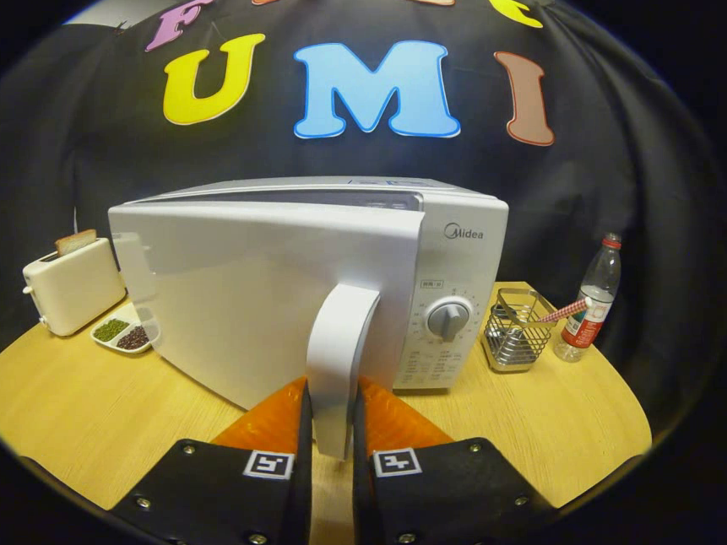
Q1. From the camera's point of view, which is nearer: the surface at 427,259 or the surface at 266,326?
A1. The surface at 266,326, I think.

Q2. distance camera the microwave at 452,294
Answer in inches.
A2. 8.5 inches, roughly.

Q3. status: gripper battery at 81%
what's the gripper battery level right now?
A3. 81%

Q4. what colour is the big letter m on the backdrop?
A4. the letter m is light blue.

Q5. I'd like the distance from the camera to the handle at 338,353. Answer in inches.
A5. About 4.1 inches from the camera.

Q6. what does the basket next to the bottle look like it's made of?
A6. it looks like it's made of metal wire.

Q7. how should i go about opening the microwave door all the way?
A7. grip the handle firmly and swing the door outward slowly so the microwave doesn't slide.

